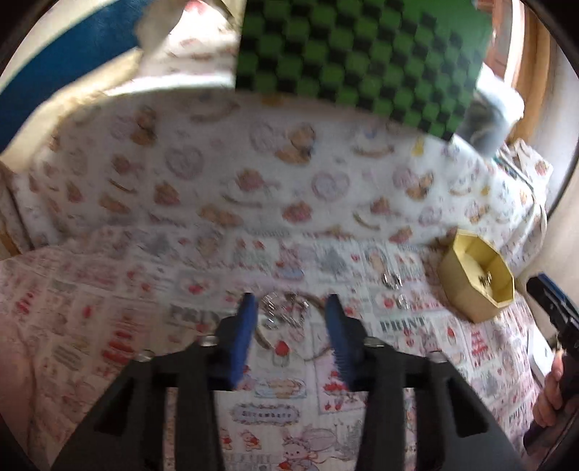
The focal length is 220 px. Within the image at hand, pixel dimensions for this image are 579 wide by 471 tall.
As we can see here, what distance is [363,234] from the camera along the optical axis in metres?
0.244

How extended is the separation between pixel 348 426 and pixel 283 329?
0.091 m

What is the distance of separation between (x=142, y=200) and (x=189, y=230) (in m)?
0.062

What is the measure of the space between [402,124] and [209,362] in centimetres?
18.0

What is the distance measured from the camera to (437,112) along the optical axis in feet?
0.382

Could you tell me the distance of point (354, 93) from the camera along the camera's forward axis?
0.376 ft

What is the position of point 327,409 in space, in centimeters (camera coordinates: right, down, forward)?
(2.7, 11.6, 12.0)

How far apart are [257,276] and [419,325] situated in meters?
0.161

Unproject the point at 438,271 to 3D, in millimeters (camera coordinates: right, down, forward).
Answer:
(189, 37, 231)

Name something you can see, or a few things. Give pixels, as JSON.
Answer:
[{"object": "chain", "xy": [285, 315]}]

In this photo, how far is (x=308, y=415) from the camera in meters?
0.116

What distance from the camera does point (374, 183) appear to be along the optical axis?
0.193 metres

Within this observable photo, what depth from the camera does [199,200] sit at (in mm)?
197

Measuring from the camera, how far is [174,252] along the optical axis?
190mm

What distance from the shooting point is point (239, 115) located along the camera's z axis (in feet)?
0.467

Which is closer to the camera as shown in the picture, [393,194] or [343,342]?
[343,342]

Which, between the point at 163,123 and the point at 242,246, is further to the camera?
the point at 242,246

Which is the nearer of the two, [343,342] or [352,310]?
[343,342]
